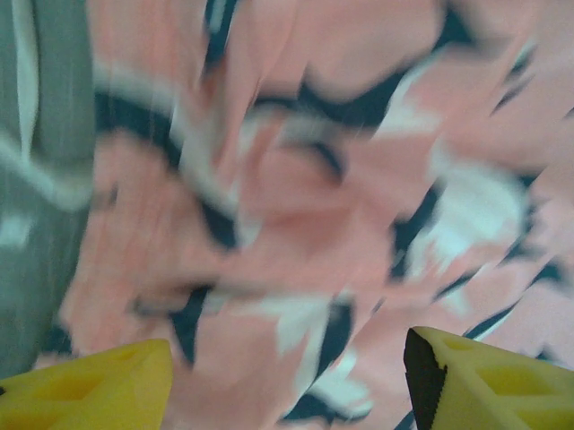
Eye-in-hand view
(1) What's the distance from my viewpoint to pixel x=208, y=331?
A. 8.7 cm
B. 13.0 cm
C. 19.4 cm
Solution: C
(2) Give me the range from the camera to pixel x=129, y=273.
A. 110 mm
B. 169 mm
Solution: B
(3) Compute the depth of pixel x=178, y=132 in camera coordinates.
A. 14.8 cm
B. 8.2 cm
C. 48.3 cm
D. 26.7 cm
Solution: A
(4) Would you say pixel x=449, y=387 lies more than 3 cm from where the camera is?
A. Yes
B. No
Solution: A
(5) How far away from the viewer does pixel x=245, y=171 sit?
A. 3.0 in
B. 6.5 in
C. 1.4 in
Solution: B
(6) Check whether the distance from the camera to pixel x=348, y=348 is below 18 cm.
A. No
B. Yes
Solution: A
